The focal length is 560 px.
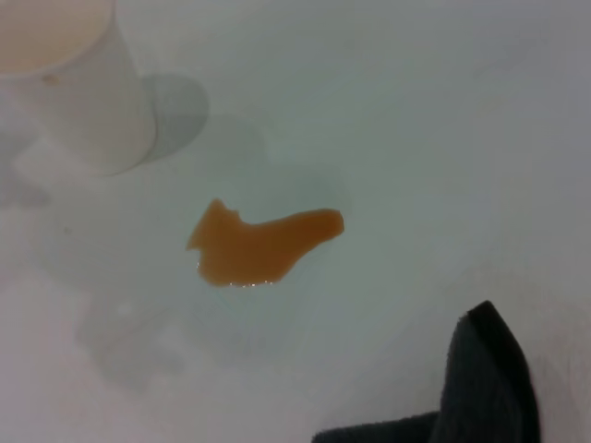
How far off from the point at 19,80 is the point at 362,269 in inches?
6.81

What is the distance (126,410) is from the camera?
241 mm

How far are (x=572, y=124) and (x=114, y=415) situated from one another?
0.837 ft

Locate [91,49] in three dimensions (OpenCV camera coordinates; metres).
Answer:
(-0.093, -0.077, 0.251)

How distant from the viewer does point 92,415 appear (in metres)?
0.24

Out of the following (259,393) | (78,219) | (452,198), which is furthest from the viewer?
(78,219)

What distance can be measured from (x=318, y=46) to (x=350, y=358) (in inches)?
8.00

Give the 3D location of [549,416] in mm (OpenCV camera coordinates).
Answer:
(91, 71, 208)

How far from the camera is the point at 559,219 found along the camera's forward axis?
0.25 metres

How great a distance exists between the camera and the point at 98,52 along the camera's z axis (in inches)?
10.02

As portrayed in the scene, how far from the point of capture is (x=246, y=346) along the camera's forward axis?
0.810ft

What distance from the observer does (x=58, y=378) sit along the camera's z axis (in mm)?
255

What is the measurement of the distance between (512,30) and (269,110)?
14.8 cm

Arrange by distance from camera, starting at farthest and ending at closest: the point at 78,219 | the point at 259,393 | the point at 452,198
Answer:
1. the point at 78,219
2. the point at 452,198
3. the point at 259,393

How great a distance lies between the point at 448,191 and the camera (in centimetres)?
27.3

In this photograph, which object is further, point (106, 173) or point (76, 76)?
point (106, 173)

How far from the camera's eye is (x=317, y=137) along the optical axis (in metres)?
0.31

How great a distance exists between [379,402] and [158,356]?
3.95 inches

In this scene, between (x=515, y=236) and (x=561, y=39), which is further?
(x=561, y=39)

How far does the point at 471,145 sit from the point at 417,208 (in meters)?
0.05

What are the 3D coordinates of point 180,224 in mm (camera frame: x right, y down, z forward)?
(-63, 1, 292)

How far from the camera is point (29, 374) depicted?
25.9 centimetres
